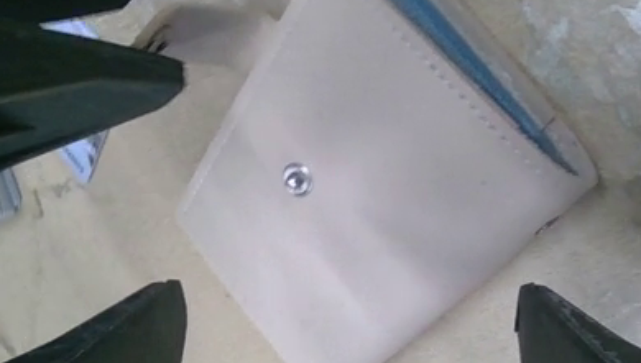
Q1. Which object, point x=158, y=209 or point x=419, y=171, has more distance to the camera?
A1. Point x=158, y=209.

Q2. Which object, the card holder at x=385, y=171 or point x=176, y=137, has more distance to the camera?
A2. Point x=176, y=137.

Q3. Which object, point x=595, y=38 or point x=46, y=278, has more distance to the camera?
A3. Point x=46, y=278.

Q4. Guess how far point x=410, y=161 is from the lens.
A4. 161 millimeters.

